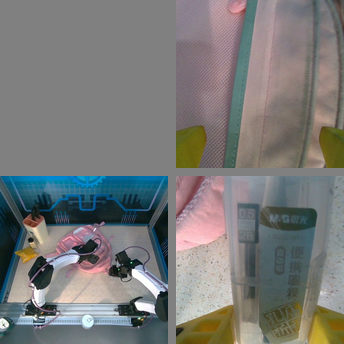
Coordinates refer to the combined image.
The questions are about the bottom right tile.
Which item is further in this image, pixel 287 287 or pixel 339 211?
pixel 339 211

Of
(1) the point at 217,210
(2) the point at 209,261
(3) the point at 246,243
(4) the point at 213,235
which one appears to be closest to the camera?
(3) the point at 246,243

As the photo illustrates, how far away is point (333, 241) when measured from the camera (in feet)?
0.445

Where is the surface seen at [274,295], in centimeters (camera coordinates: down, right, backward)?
(1.9, 0.8, -7.1)

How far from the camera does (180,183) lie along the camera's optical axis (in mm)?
111

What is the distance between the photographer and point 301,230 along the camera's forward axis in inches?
2.34

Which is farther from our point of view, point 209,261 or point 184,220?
point 209,261

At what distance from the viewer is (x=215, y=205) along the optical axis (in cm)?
10.7

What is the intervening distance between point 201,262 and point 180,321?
128 millimetres

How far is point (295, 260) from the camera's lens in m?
0.064

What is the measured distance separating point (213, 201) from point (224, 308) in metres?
0.076

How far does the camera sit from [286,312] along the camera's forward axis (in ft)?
0.238

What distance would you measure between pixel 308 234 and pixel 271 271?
0.080ft

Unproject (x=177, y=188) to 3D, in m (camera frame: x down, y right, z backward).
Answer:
(-0.056, -0.064, -0.112)

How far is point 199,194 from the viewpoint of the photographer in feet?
0.338

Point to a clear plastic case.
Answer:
[275, 263]

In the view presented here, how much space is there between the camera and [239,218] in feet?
0.204

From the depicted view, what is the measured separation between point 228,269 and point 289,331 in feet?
0.426
